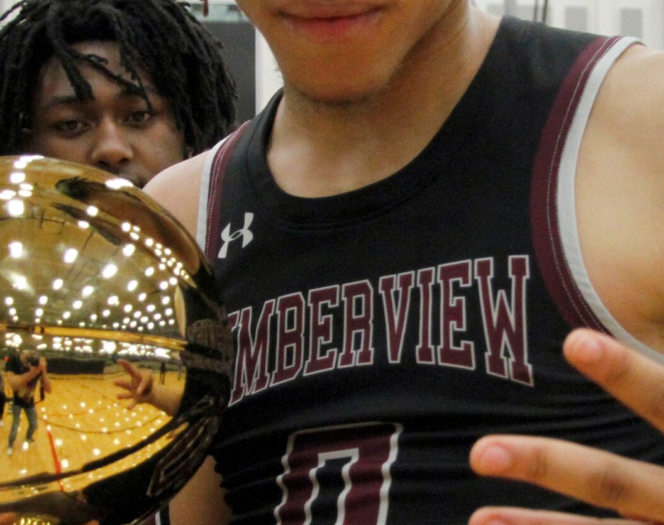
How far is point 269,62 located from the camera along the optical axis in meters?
7.40

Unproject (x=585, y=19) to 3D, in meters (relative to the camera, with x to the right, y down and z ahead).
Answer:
(1.68, -1.61, 8.60)

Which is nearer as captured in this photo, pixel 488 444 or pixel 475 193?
pixel 488 444

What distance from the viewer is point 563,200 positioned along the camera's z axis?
95 cm

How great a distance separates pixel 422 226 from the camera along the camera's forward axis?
3.26 feet

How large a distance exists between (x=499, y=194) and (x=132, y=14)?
1370 mm

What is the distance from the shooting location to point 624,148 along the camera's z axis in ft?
3.15

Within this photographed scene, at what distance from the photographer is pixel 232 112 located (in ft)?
7.62

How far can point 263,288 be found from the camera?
1049 millimetres

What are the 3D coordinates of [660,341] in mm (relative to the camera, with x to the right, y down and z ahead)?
(241, 59, 937)

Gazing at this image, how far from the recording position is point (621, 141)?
97 centimetres

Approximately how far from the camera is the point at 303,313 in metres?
1.01

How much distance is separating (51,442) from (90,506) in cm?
6

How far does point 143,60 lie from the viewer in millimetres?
2133

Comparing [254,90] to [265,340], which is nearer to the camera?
[265,340]

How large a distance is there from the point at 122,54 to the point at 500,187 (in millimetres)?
1266

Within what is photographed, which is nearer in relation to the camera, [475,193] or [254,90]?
[475,193]

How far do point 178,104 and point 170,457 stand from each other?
4.67 feet

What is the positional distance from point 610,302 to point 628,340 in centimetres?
3

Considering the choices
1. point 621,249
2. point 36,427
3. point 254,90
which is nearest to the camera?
point 36,427

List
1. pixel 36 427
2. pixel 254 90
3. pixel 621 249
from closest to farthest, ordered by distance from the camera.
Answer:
pixel 36 427, pixel 621 249, pixel 254 90

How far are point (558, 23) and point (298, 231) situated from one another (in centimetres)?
772

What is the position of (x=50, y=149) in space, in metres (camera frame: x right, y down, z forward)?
(-0.46, -0.19, 2.05)
